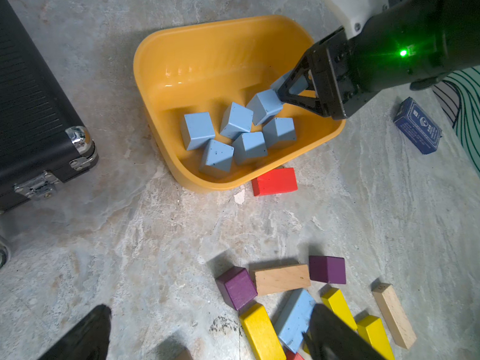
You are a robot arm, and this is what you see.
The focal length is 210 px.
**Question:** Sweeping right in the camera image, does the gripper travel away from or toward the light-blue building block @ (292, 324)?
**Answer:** toward

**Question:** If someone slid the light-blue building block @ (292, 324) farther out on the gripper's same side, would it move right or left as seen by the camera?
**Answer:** right

